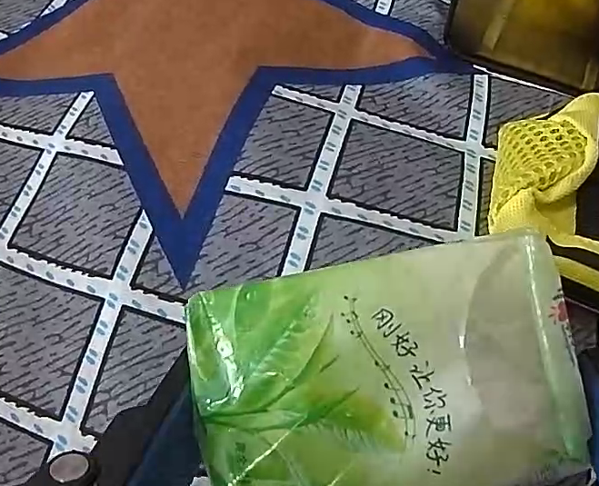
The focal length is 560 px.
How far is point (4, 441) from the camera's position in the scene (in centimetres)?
11.9

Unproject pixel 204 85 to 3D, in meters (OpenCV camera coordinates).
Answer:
(-0.032, -0.050, 0.176)

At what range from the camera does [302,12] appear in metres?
0.198

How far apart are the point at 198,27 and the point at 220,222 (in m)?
0.083

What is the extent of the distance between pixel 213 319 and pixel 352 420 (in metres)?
0.032

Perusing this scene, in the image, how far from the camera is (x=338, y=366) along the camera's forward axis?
9.8 cm

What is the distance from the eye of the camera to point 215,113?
0.170 meters

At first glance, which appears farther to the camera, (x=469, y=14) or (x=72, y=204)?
(x=469, y=14)

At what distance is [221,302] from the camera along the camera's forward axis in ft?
0.347

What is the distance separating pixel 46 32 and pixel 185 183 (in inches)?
3.80

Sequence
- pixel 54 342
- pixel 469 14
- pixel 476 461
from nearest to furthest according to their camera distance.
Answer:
pixel 476 461 < pixel 54 342 < pixel 469 14

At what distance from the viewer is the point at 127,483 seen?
0.256 ft

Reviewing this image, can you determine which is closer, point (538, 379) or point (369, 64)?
point (538, 379)

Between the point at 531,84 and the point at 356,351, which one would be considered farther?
the point at 531,84

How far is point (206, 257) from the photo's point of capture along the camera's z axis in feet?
0.477

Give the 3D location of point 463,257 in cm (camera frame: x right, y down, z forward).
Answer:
(3.1, 0.3, 10.4)

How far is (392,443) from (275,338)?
0.028 metres

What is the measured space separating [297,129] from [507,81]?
0.263 ft

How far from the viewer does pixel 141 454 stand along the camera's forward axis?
8.4cm

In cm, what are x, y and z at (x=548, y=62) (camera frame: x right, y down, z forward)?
(8.9, -6.6, 18.0)

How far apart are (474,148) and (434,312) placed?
88 millimetres

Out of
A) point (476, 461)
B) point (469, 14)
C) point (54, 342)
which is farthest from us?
point (469, 14)

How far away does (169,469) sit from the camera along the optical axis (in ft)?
0.303
